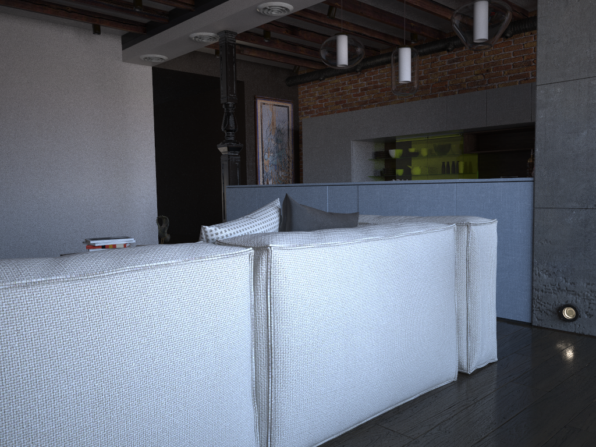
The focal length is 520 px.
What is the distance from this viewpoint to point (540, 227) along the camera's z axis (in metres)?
2.86

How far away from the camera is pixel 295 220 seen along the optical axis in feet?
6.27

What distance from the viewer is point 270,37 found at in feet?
19.7

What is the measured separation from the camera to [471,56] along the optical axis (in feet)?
20.6

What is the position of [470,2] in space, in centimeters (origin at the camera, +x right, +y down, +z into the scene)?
(105, -136, 313)

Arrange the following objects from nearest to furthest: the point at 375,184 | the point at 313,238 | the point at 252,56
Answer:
1. the point at 313,238
2. the point at 375,184
3. the point at 252,56

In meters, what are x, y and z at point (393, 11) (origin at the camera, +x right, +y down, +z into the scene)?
(1.05, -2.37, 5.69)

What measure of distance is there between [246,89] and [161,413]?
7.09 m

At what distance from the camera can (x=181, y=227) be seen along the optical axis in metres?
9.34

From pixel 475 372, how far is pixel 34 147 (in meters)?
5.38

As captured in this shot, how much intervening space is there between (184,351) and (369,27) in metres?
5.81

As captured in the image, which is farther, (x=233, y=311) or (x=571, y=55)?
(x=571, y=55)

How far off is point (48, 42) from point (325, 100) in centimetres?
395

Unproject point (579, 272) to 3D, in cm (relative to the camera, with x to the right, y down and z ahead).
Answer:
(149, 24, 273)

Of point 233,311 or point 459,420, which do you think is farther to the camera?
point 459,420

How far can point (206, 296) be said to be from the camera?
4.18 ft

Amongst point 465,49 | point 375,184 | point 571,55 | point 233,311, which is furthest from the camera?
point 465,49

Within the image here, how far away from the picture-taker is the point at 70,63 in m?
6.02

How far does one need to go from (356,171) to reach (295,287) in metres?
5.57

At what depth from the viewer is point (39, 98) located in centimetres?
581

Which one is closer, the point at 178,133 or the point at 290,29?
the point at 290,29

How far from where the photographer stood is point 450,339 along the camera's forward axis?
2061 millimetres

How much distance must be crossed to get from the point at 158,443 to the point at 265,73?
7433 millimetres
